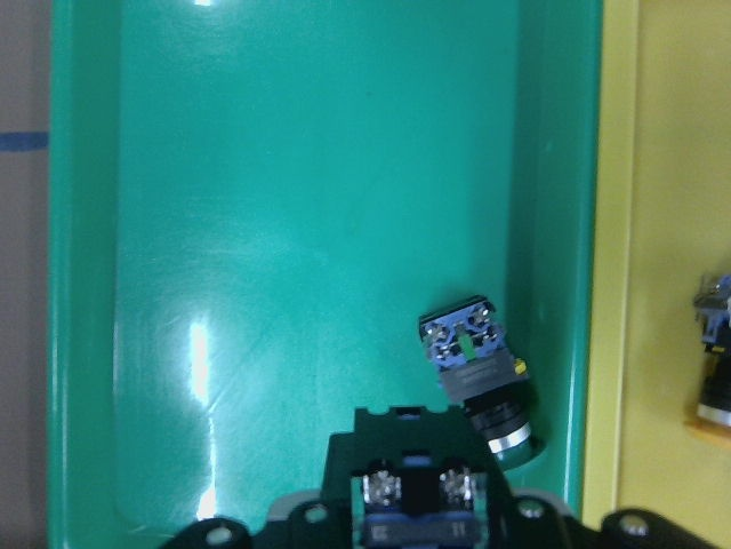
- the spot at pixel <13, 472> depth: 281 mm.
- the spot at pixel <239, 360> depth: 267 mm.
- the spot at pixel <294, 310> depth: 265 mm.
